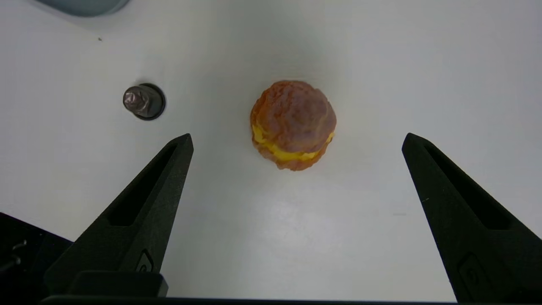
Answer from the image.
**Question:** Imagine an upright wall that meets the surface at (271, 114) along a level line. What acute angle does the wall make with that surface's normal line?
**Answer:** 27 deg.

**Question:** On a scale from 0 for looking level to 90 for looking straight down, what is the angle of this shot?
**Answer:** 85 deg.

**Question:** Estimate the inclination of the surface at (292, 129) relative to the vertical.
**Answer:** 76 deg.

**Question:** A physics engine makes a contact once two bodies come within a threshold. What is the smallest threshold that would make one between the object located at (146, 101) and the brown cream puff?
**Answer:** 87 mm.

